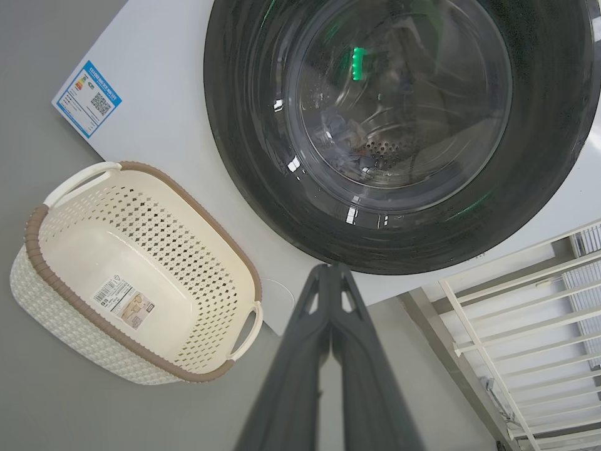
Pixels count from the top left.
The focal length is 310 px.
1. If someone slid the big white washing machine at (396, 136) over to the basket at (134, 277), would it travel up or down in the frame?
A) up
B) down
B)
2. The basket at (134, 277) is fixed in place; which horizontal direction should the big white washing machine at (396, 136) be shifted to reach it?
A) right
B) left
B)
3. Is the basket at (134, 277) too wide to fit between gripper fingers that open to 17 inches?
A) Yes
B) No
B)
